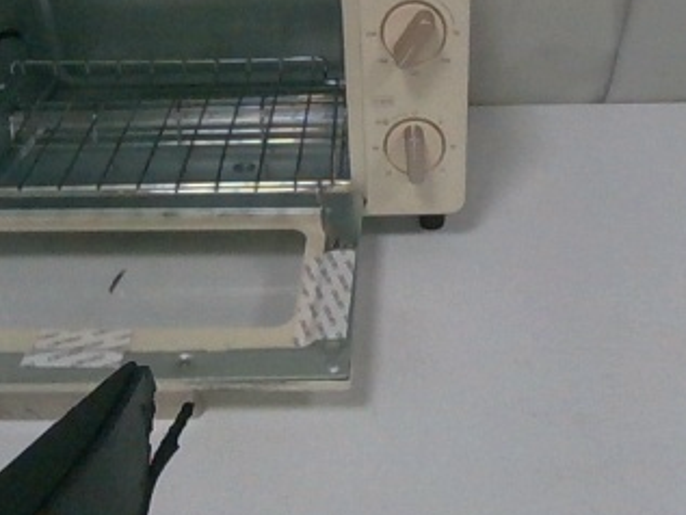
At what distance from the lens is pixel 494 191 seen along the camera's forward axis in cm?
63.0

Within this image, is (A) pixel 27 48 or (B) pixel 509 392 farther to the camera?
(A) pixel 27 48

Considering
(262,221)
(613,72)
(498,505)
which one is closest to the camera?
(498,505)

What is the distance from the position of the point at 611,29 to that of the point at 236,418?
1.399 feet

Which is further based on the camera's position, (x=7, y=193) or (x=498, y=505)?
(x=7, y=193)

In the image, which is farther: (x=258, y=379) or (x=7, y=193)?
(x=7, y=193)

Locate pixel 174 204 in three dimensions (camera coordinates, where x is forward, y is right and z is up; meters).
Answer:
(0.535, -0.103, 0.033)

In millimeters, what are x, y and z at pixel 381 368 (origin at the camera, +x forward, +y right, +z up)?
(479, 22, -60)

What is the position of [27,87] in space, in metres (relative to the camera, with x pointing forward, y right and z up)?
(0.640, -0.232, 0.126)

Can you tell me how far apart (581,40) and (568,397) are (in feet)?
1.086

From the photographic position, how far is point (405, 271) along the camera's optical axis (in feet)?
1.815

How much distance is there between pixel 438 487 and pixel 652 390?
0.132m

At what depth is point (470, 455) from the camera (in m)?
0.426

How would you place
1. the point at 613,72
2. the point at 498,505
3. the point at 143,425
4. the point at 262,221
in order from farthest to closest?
1. the point at 613,72
2. the point at 262,221
3. the point at 498,505
4. the point at 143,425

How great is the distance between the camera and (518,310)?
1.693ft

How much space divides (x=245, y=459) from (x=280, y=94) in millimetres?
328

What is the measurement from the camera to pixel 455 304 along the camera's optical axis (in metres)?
0.524

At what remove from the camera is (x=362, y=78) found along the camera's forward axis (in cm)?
48.5

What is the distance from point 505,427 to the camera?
0.439 meters

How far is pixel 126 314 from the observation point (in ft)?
1.708

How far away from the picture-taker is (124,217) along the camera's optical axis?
1.712 ft

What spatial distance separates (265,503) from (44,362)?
12.2cm

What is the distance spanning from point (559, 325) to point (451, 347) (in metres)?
0.068
